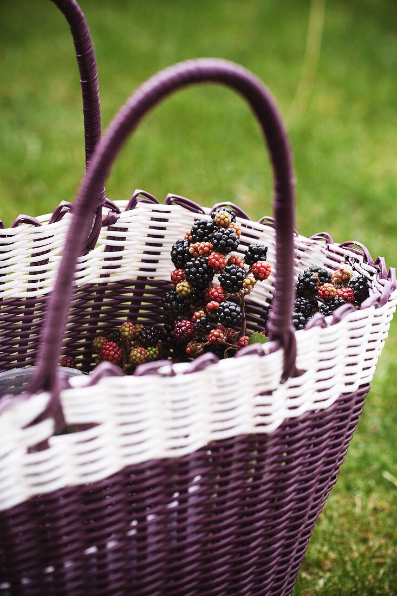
Comparing pixel (x=253, y=368) with the cluster of blackberries located at (x=204, y=297), the nearer to the camera is pixel (x=253, y=368).
Depth-wise, of pixel (x=159, y=453) and pixel (x=98, y=320), the nearer is pixel (x=159, y=453).
Pixel (x=338, y=508) lies at roughly eighty-six centimetres from the camera.
The distance from pixel (x=98, y=320) to the cluster of blackberries located at (x=204, y=297) is twelve centimetres.
The distance from pixel (x=159, y=453) to pixel (x=338, y=508) is thirty-seven centimetres.
